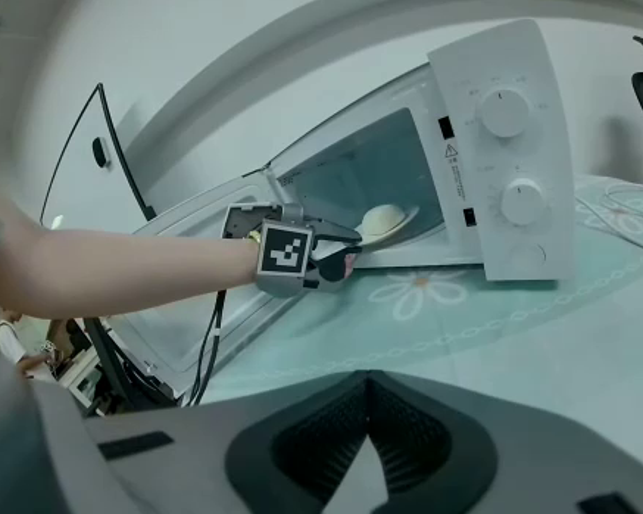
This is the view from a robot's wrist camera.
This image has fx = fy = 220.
Point to the plate. If it isn't there, say 'N/A'.
(399, 229)
Where along the depth axis is point (430, 417), counting from the camera?
about 5.9 cm
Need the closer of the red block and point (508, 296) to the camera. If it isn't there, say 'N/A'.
N/A
How far is point (412, 321) from me, looking through this camera?
about 24.7 cm
